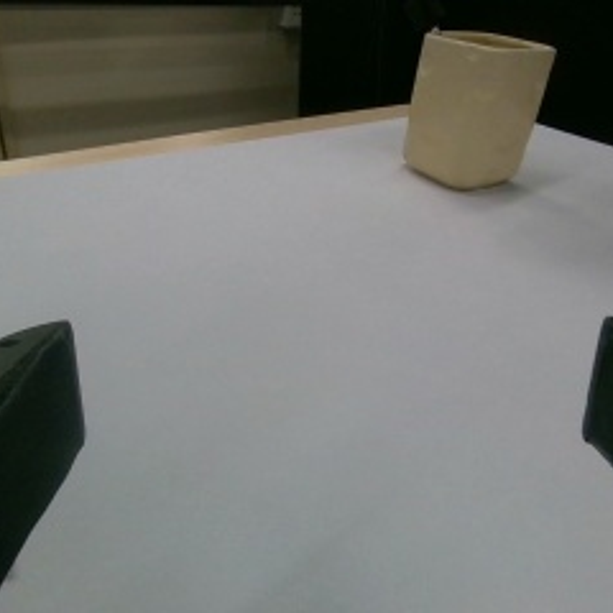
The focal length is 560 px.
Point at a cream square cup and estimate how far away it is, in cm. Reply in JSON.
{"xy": [484, 70], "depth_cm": 39.9}
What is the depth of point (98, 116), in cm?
150.5
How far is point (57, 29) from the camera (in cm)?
133.9
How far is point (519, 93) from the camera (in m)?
0.416
